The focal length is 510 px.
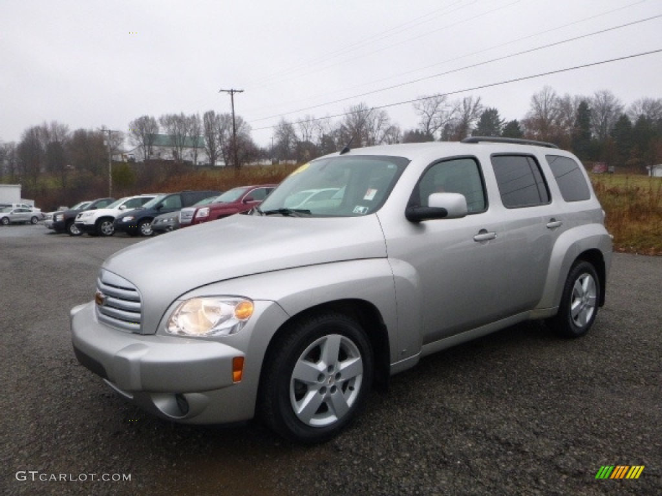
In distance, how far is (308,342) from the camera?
2.65 meters

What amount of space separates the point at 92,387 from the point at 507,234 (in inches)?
127

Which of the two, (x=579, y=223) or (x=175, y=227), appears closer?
(x=579, y=223)

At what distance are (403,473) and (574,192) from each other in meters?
3.29

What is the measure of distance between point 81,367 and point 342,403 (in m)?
2.40

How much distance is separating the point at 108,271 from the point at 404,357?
6.01 ft

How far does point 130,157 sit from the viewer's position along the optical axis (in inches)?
2719

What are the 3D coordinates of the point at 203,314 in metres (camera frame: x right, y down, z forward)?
(-0.61, 0.32, 2.44)

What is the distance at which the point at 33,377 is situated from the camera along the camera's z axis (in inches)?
152

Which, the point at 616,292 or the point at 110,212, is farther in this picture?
the point at 110,212

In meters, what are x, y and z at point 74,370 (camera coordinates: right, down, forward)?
(-2.03, 0.97, 3.99)

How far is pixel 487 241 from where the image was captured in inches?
141

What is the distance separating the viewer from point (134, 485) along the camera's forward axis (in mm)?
2453

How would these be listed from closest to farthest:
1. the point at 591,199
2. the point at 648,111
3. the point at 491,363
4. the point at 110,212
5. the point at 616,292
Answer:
1. the point at 491,363
2. the point at 591,199
3. the point at 616,292
4. the point at 110,212
5. the point at 648,111

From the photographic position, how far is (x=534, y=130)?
142ft

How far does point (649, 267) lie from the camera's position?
8.99 metres

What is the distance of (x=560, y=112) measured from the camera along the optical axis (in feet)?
147

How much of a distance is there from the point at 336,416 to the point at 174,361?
0.99 m

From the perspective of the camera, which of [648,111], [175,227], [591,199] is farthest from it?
[648,111]

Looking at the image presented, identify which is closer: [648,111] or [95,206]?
[95,206]

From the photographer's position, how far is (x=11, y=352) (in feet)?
14.7

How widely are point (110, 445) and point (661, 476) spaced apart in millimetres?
2847

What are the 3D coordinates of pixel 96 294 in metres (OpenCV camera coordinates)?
(-1.39, 0.27, 3.01)
